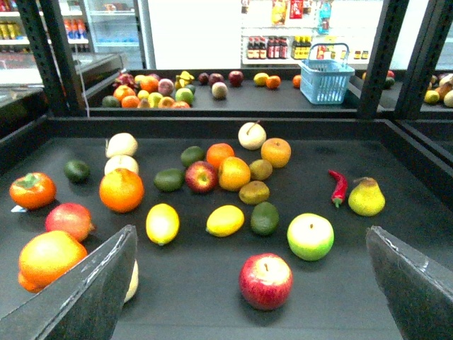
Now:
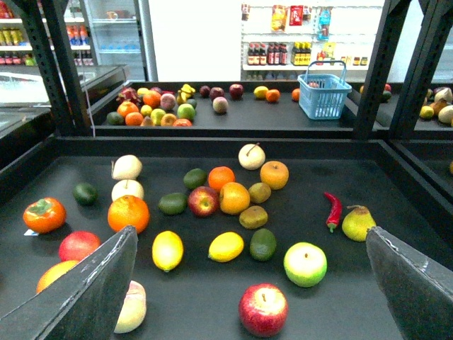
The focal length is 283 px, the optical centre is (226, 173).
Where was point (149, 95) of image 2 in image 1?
[147, 81]
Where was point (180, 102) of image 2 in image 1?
[179, 87]
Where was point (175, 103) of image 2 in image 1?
[173, 88]
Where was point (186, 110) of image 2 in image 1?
[184, 94]
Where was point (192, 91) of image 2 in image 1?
[191, 78]
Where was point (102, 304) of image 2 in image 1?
on the gripper
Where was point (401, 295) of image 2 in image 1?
on the gripper
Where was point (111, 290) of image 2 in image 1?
on the gripper
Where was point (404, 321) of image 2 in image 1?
on the gripper
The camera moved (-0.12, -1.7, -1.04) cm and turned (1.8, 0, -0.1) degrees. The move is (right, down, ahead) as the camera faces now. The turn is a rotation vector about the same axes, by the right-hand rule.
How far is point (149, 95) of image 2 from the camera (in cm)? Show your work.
Same point in image 1: (147, 81)
Lens distortion: small
Corrected for the turn = (147, 81) rotated by (-1.8, 0, 0.1) degrees = (148, 91)
Shift in y = 91 - 95 = -4 px, too small to triangulate
Depth by eye ~ 148.3 cm
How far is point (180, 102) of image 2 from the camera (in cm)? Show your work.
Same point in image 1: (179, 87)
Lens distortion: small
Corrected for the turn = (179, 87) rotated by (-1.8, 0, 0.1) degrees = (180, 97)
Shift in y = 97 - 102 = -5 px, too small to triangulate
Depth by eye ~ 152.3 cm
